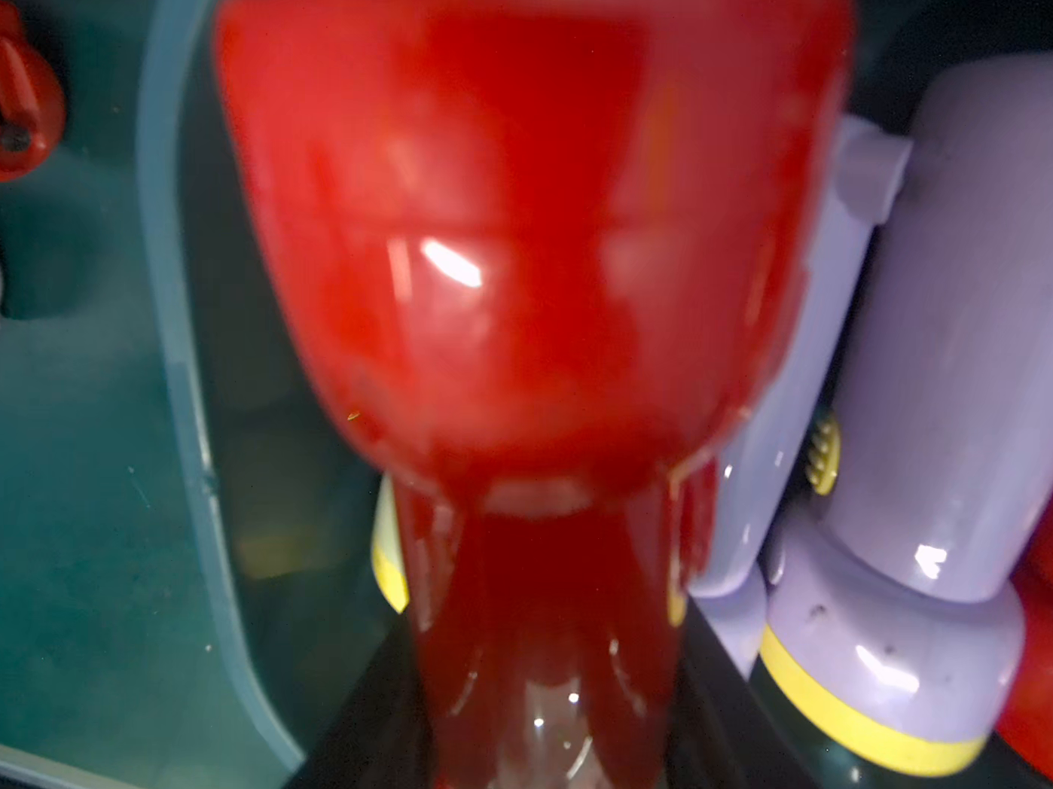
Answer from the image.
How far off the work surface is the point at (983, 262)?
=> around 33 millimeters
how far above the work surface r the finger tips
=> around 51 millimeters
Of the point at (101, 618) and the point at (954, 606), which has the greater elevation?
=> the point at (954, 606)
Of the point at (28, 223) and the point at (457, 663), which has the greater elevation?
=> the point at (457, 663)
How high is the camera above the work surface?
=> around 124 millimeters
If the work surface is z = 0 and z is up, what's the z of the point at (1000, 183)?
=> around 32 millimeters
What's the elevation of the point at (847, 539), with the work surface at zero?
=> around 33 millimeters
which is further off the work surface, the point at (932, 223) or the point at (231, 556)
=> the point at (231, 556)
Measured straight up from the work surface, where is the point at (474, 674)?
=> around 78 millimeters
